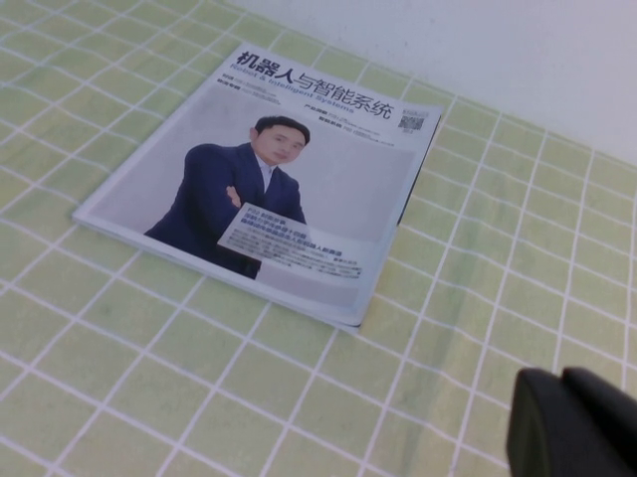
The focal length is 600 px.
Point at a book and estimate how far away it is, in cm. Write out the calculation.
Position in the image: (271, 186)
Opposite edges: (157, 128), (399, 220)
Apparent size = √((399 - 157)² + (220 - 128)²) = 259 px
Physical size ≈ 21.2 cm
Depth = focal length × physical size / apparent size = 600 × 21.2 / 259 = 49.1 cm
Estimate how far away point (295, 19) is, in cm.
64.0
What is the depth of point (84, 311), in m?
0.378
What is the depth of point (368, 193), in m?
0.501
